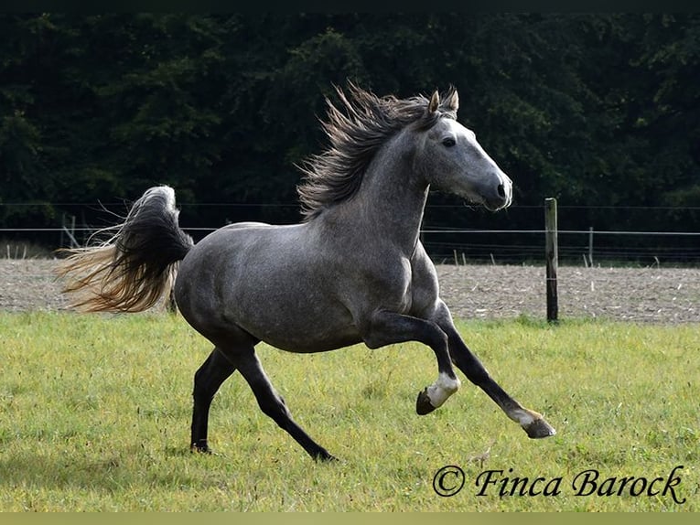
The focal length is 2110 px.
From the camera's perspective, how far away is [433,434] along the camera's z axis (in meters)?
13.1

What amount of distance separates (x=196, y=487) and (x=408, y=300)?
161 centimetres

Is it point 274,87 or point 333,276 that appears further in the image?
point 274,87

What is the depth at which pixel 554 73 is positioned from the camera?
57.5m

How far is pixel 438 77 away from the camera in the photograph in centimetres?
5403

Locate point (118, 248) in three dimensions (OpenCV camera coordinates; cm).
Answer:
(-163, -10, 1491)

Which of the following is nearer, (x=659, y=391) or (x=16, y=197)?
(x=659, y=391)

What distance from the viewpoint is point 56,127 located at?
56.2 m

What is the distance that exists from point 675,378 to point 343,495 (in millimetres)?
6488

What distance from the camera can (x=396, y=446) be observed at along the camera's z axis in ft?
41.3

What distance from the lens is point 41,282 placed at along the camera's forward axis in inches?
1241

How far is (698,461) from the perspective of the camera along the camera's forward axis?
459 inches

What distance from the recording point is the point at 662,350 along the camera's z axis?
19063mm

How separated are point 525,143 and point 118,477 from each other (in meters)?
42.7

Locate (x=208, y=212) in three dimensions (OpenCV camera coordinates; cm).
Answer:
(-353, -124, 5269)

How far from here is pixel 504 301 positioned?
2766 centimetres

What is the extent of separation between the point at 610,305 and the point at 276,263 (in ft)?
50.4

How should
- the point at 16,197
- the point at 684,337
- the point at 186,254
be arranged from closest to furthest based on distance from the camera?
1. the point at 186,254
2. the point at 684,337
3. the point at 16,197

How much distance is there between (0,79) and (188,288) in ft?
140

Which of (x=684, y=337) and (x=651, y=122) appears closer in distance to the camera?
(x=684, y=337)

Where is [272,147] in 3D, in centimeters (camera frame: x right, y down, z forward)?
(-205, -302, 5559)

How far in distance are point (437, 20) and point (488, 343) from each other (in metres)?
34.6

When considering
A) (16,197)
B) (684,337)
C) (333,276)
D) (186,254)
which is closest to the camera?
(333,276)
